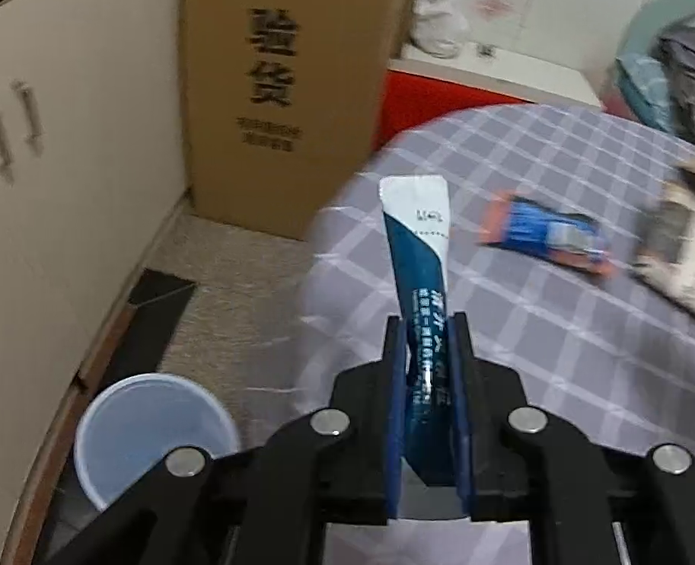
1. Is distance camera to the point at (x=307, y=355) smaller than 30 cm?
yes
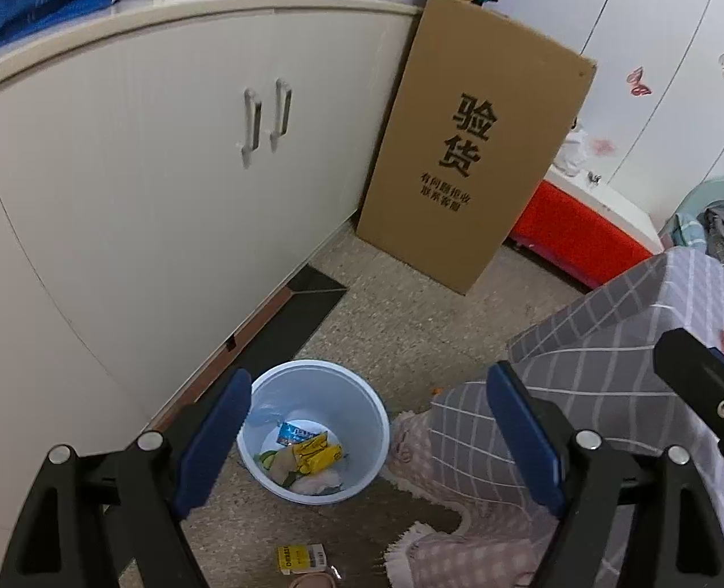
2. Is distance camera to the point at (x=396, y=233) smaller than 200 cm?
yes
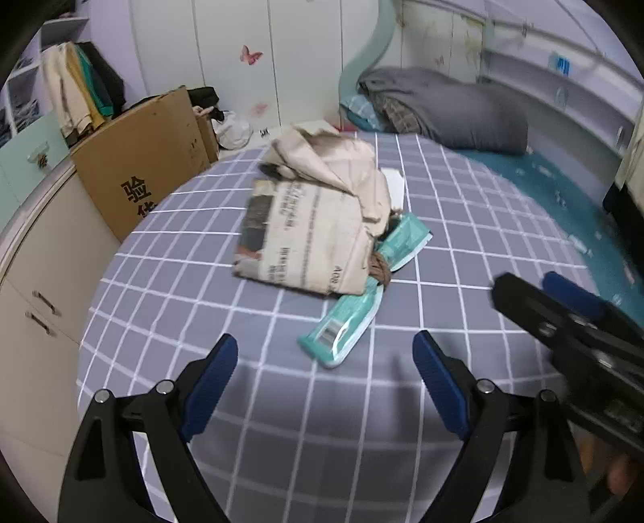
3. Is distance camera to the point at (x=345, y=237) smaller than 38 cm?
yes
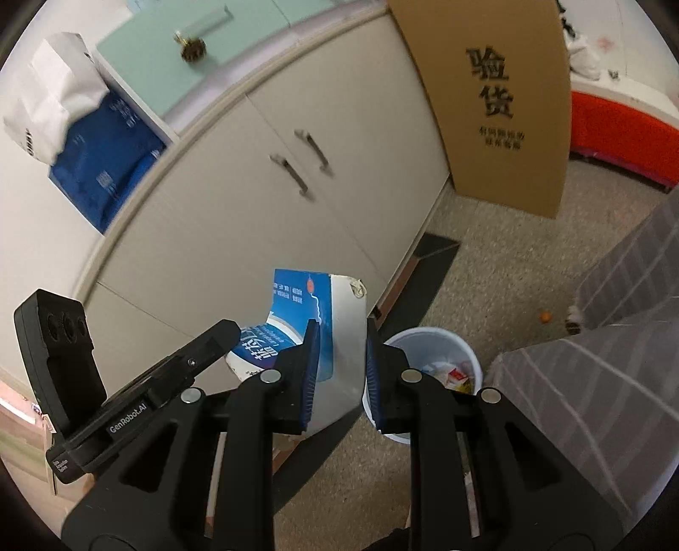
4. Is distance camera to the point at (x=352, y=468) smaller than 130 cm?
yes
